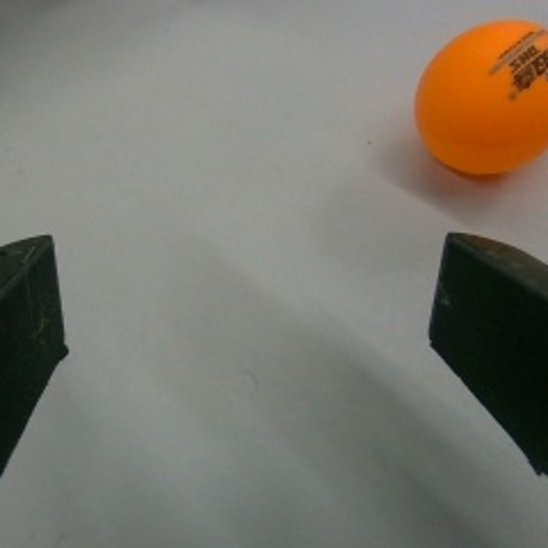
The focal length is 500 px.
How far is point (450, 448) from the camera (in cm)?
11.7
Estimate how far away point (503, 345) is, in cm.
8.0
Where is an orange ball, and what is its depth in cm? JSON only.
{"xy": [496, 101], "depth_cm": 12.1}
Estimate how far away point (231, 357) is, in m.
0.140
